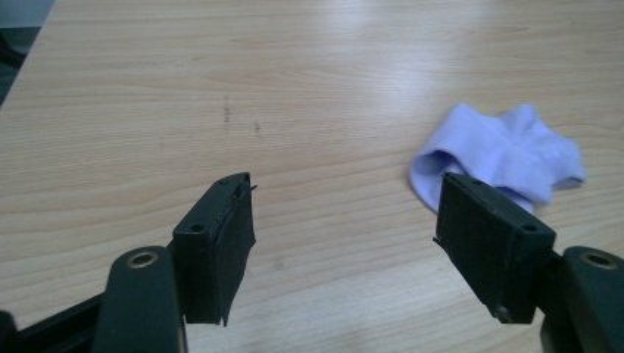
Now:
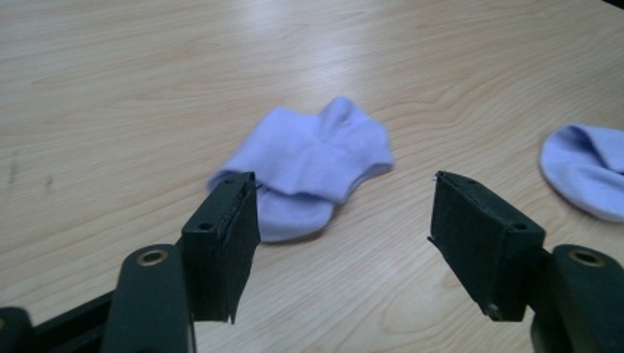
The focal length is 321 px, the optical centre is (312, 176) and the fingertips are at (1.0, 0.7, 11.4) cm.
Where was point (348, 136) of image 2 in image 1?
[537, 144]
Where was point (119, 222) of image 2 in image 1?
[323, 177]
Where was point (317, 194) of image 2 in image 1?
[521, 192]
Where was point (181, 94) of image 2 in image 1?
[362, 74]
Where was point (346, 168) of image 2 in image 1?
[542, 174]
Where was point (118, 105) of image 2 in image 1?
[307, 72]
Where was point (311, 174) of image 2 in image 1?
[512, 172]
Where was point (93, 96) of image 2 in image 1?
[284, 60]
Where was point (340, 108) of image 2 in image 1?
[528, 115]
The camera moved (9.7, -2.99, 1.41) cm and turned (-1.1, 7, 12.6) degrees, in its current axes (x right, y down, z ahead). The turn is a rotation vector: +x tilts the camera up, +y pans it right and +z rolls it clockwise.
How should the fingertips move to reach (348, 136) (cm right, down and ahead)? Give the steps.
Same point in image 1: (537, 144)
Lens distortion: small
With the camera's turn undone = (537, 144) rotated by (1.1, -7, -12.6) degrees = (472, 99)
Parallax in x = 472 - 348 = 124 px
Pixels from centre = 472 - 312 = 160 px
Depth = (focal length · move right - pixels from centre · move ahead) / parallax = (321 · 9.7 - 160 · 1.41) / 124 = (3113.7 - 225.6) / 124 = 2888.1 / 124 = 23.3 cm
Right of the camera = (x - centre x) · depth / focal length = (348 - 312) · 23.3 / 321 = 2.6 cm
Down from the camera = (y - centre y) · depth / focal length = (136 - 176) · 23.3 / 321 = -2.9 cm
From the fingertips = (right, down, depth) - fingertips = (2.6, -2.9, 23.3) - (1.0, 0.7, 11.4) = (1.6, -3.6, 11.9) cm
Between the fingers? no
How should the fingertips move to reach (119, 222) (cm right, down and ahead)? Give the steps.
Same point in image 1: (323, 177)
Lens distortion: small
With the camera's turn undone = (323, 177) rotated by (1.1, -7, -12.6) degrees = (283, 173)
Parallax in x = 283 - 119 = 164 px
Pixels from centre = 283 - 312 = -29 px
Depth = (focal length · move right - pixels from centre · move ahead) / parallax = (321 · 9.7 - (-29) · 1.41) / 164 = (3113.7 - (-40.89)) / 164 = 3154.59 / 164 = 19.2 cm
Right of the camera = (x - centre x) · depth / focal length = (119 - 312) · 19.2 / 321 = -11.5 cm
Down from the camera = (y - centre y) · depth / focal length = (222 - 176) · 19.2 / 321 = 2.8 cm
From the fingertips = (right, down, depth) - fingertips = (-11.5, 2.8, 19.2) - (1.0, 0.7, 11.4) = (-12.5, 2.1, 7.8) cm
Between the fingers? no
